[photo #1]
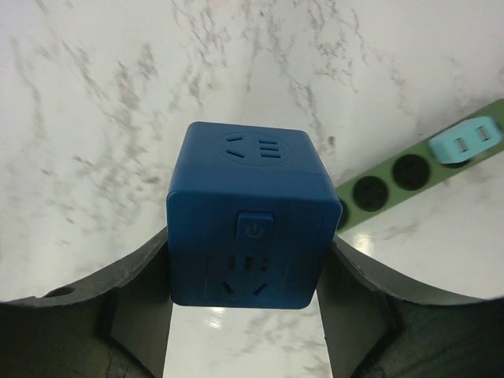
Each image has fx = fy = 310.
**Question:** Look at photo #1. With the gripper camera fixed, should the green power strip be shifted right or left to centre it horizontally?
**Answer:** left

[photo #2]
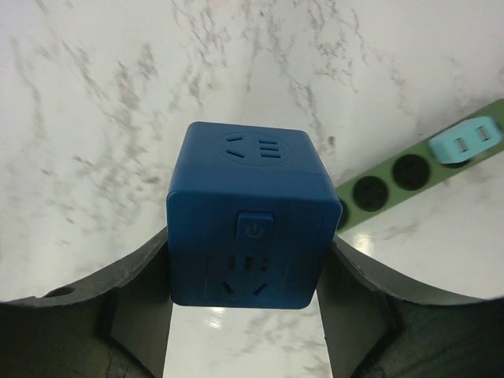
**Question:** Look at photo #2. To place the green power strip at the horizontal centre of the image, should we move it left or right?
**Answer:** left

